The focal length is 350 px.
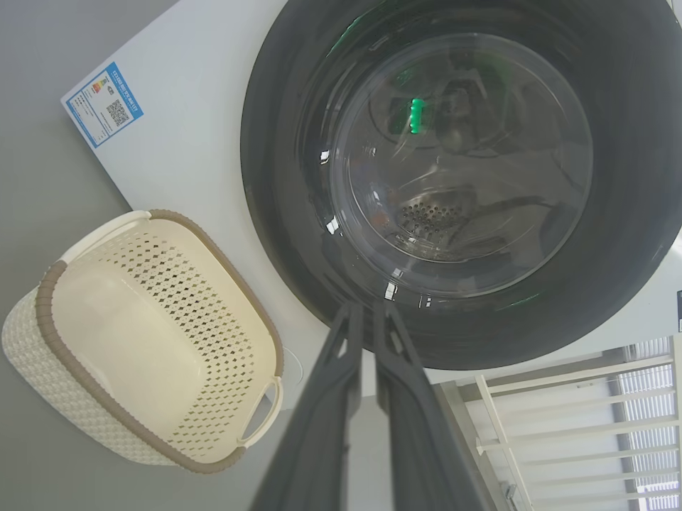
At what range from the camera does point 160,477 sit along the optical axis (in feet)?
1.51

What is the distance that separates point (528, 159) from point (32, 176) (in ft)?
1.96

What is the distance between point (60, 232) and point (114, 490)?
1.042 feet

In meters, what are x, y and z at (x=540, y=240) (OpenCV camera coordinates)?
(0.241, -0.018, 0.396)

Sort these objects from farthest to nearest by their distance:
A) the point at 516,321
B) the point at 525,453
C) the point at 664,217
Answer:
the point at 525,453 > the point at 516,321 > the point at 664,217

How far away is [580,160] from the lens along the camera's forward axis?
13.94 inches

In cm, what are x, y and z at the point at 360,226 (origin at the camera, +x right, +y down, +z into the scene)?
(2.8, -3.8, 47.4)

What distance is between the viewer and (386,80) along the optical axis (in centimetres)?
39.7

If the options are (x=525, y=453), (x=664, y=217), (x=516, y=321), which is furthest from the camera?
(x=525, y=453)

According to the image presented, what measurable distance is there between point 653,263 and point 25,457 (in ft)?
2.22

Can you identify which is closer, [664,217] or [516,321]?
[664,217]

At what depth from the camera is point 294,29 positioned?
0.36 m

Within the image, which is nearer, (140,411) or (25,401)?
(25,401)

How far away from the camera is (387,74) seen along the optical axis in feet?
1.29

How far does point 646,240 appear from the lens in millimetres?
333

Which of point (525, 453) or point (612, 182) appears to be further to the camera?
point (525, 453)

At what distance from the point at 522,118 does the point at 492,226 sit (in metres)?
0.13

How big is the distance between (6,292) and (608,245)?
65.5 cm

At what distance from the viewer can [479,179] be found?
1.351 ft

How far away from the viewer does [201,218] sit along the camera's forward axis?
508 millimetres

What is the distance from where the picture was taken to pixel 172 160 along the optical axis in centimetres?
48.5

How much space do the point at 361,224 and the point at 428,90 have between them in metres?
0.18

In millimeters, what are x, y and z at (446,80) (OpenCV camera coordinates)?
(118, -195, 384)
